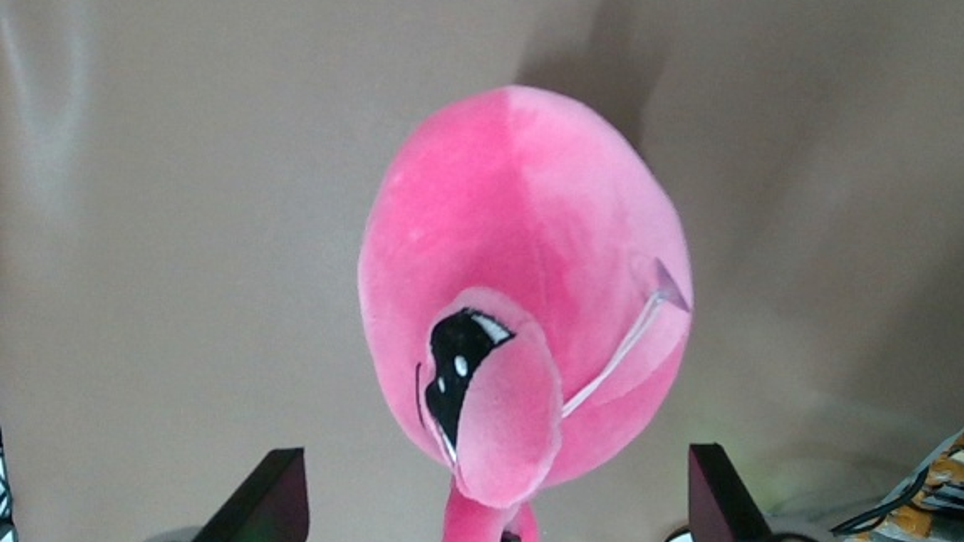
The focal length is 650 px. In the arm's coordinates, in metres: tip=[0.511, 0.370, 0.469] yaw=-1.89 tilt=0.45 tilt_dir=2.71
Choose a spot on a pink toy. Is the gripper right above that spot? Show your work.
Pink toy: at (522, 250)
Spot straight below the gripper: (508, 360)
Offset right in the image: about 0.002 m
Offset up in the image: about 0.008 m
Image right, in the arm's axes = (cos(yaw), sin(yaw)) = (cos(-1.89), sin(-1.89)) = (-0.314, -0.949)
Image up, in the arm's axes = (-sin(yaw), cos(yaw)) = (0.949, -0.314)
Move = offset right * image right + offset up * image up = 0.002 * (-0.314, -0.949) + 0.008 * (0.949, -0.314) = (0.007, -0.004) m
Target = tip + move = (0.511, 0.370) + (0.007, -0.004) = (0.518, 0.366) m
Length of the move = sqrt(0.007^2 + (-0.004)^2) = 0.008 m
Lined up (within 0.02 m)? 0.008 < 0.02, so yes
